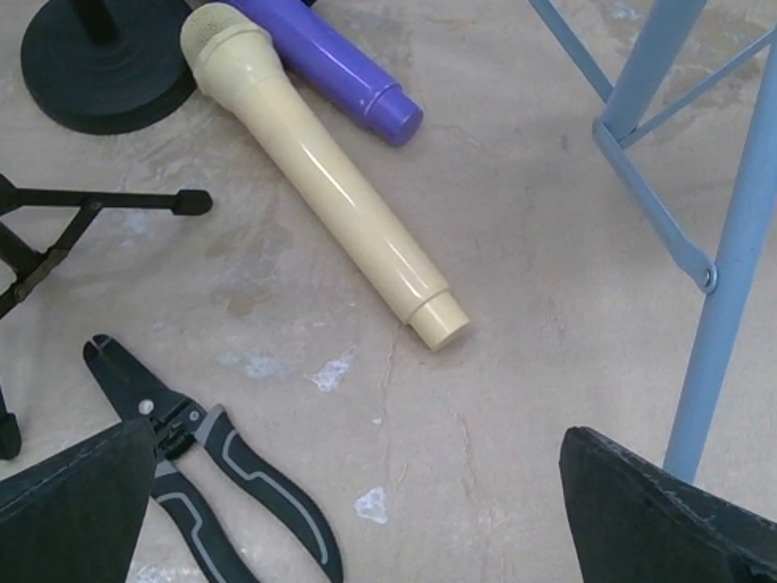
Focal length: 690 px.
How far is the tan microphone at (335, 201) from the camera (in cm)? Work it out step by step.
True size ≈ 23.1 cm
Opposite edges: (197, 10), (440, 347)
Apparent size = √((440 - 197)² + (347 - 10)²) = 415 px
Distance = focal length · true size / apparent size = 690 · 23.1 / 415 = 38.4 cm
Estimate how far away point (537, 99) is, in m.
0.413
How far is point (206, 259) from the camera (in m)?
0.378
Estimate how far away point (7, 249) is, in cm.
32.8
